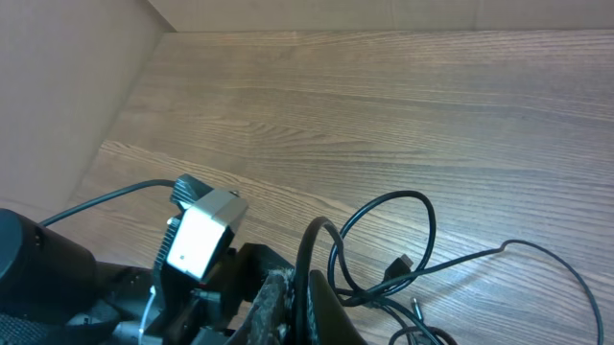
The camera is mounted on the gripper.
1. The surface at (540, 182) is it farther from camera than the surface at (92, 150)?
No
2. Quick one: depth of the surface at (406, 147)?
Estimated at 53.0 centimeters.
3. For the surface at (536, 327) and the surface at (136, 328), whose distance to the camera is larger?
The farther one is the surface at (536, 327).
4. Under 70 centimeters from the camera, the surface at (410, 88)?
Yes
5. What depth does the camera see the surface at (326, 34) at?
Looks like 70.1 centimeters.
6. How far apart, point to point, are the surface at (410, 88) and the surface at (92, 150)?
Somewhere around 85.6 centimeters.
